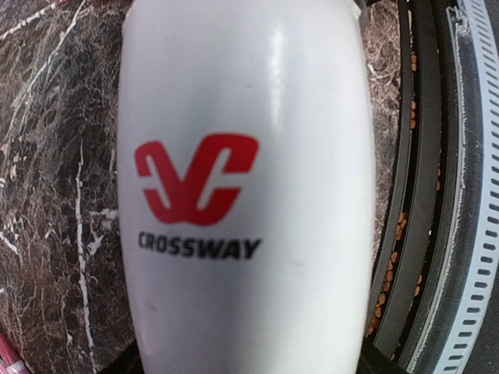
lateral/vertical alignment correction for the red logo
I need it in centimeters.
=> Move 1.3 cm left and 6.6 cm up to align with the red logo.
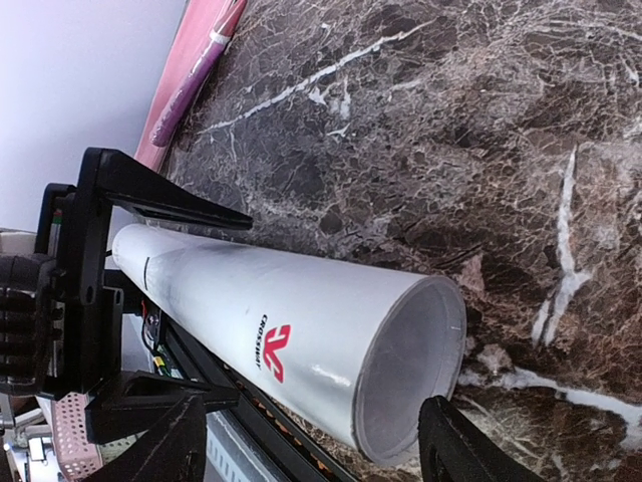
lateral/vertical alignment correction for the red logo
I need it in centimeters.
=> Move 1.2 cm left and 1.2 cm up to align with the red logo.
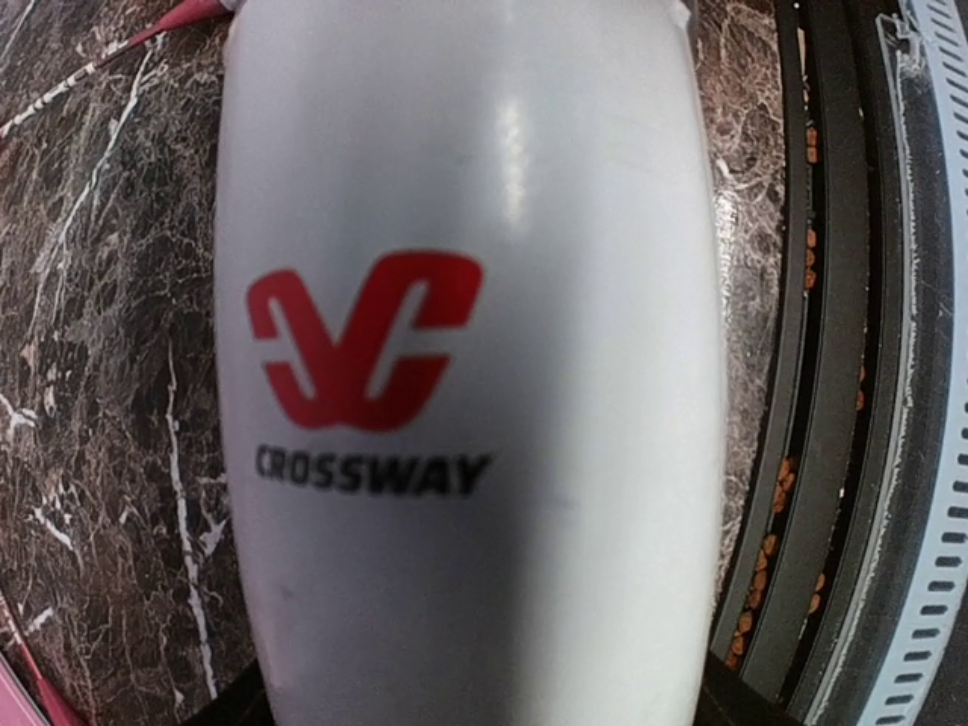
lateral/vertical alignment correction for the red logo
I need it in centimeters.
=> Move 1.5 cm left and 6.6 cm up to align with the red logo.
